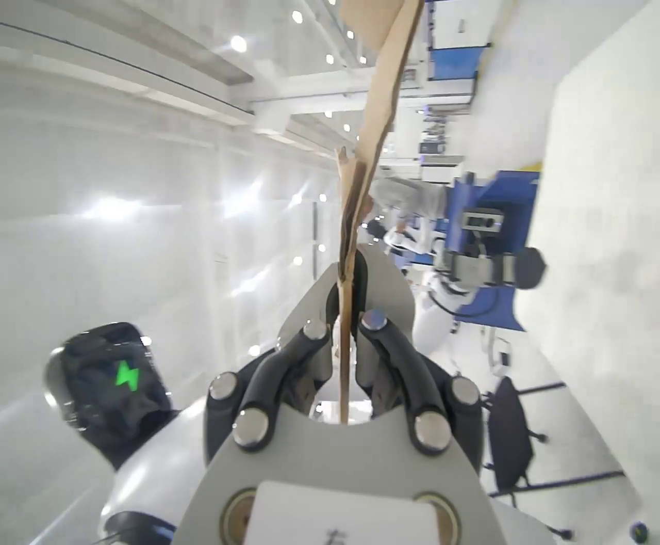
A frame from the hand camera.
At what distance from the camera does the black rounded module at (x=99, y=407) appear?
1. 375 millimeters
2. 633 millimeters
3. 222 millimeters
1. 375 millimeters
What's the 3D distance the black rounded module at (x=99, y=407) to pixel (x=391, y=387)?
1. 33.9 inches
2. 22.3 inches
2. 22.3 inches
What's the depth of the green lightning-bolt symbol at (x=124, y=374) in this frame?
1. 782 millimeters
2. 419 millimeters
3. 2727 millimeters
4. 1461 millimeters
2. 419 millimeters
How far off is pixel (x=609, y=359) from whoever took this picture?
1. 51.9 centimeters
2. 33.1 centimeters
2. 33.1 centimeters
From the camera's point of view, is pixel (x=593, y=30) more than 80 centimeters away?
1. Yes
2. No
1. Yes
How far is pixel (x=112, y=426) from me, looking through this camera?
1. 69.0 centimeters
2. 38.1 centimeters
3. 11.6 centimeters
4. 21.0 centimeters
2. 38.1 centimeters
